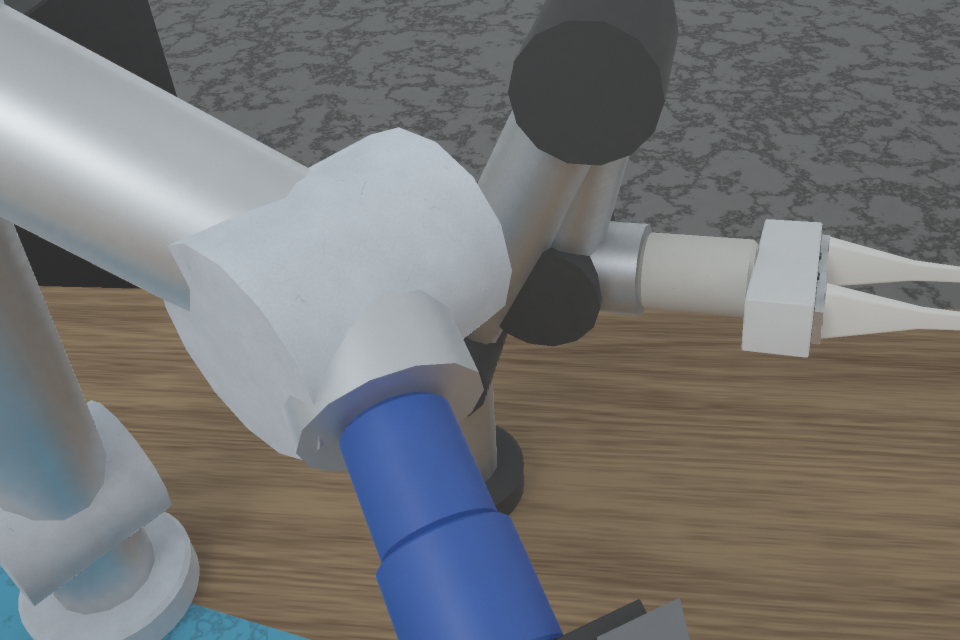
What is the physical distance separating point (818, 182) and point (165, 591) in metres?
2.662

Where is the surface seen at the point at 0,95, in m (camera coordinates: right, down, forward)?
(-0.183, -0.086, 0.329)

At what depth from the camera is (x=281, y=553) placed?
0.759 m

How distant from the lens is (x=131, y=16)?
172.5 centimetres

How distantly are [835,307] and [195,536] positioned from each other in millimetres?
574

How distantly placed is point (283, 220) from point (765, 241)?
38.9 centimetres

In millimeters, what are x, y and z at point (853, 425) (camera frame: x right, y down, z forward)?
(363, 103, 836)

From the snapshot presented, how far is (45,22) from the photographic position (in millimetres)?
1452

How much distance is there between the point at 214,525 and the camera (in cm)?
78.6

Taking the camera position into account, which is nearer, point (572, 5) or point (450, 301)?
point (450, 301)

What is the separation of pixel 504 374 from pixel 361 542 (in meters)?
0.245

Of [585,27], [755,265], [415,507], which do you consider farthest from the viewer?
[755,265]

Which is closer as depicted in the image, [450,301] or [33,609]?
[450,301]

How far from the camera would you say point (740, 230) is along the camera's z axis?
8.795 ft

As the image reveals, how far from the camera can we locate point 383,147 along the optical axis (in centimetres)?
37.6

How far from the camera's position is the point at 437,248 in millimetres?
356

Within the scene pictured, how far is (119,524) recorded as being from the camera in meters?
0.635

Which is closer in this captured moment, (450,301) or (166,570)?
(450,301)

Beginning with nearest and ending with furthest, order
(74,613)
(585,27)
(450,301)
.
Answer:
(450,301) < (585,27) < (74,613)

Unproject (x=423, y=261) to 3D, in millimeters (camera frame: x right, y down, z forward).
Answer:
(-23, -24, 351)

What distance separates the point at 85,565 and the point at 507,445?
36.1 cm

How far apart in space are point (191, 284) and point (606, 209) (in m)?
0.307

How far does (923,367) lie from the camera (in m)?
0.891
